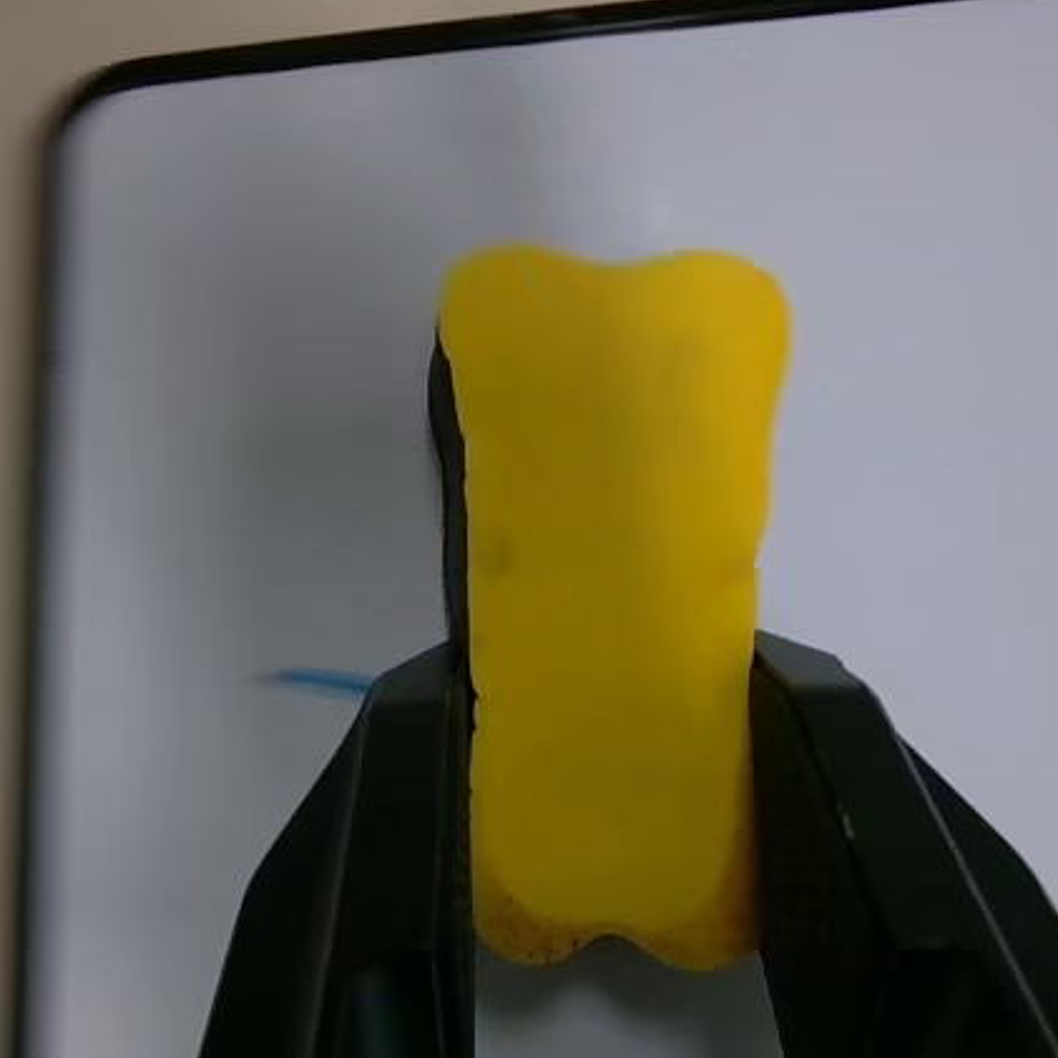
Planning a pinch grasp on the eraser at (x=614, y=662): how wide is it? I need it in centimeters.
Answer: 3
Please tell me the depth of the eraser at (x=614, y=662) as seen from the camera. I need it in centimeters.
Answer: 9
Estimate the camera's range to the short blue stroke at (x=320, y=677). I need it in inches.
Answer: 4
